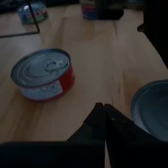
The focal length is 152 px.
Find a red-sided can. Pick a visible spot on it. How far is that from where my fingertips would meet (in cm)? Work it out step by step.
Where the fingertips would meet: at (106, 111), depth ~ 11.0 cm
Red-sided can: at (43, 74), depth ~ 20.2 cm
Forward = object depth - fingertip depth = 20.2 - 11.0 = 9.2 cm
Right of the fingertips ~ -7.6 cm
Down from the fingertips ~ -3.4 cm
Distance = sqrt(forward**2 + right**2 + down**2) = sqrt(9.2**2 + (-7.6)**2 + (-3.4)**2) = 12.4 cm
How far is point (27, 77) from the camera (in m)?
0.200
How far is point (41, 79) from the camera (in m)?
0.194
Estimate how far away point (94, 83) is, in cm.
22.0
